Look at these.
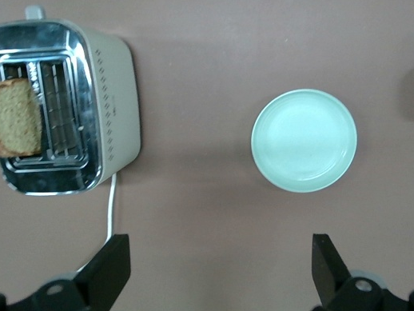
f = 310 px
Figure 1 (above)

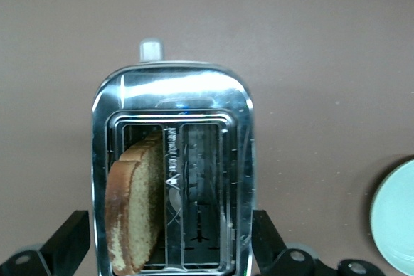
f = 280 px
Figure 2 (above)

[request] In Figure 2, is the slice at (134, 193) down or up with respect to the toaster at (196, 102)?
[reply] down
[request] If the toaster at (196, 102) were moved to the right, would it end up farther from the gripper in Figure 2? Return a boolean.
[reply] true
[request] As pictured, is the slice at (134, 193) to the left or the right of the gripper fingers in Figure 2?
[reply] left
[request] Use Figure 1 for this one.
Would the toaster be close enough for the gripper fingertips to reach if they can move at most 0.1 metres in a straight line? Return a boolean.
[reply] false
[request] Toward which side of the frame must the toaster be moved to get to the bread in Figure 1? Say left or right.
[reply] left
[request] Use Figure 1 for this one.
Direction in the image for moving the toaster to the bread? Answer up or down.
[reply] down
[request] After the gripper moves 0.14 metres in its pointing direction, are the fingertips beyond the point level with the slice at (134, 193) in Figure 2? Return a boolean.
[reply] true
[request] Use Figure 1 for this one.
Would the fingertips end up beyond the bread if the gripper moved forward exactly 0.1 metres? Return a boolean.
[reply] false
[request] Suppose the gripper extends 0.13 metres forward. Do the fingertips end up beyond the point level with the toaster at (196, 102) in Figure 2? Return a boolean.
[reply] true
